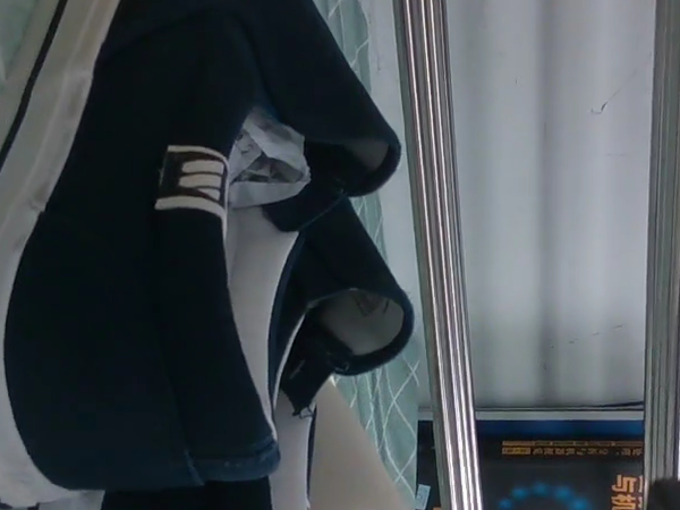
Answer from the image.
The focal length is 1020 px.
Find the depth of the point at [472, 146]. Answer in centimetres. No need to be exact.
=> 92cm
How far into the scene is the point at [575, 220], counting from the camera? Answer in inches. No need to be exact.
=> 37in
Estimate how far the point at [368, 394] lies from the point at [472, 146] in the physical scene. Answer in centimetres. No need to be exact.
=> 26cm
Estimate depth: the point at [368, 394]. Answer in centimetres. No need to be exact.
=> 79cm
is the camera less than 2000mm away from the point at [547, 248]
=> yes
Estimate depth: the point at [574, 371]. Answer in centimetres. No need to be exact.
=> 100cm
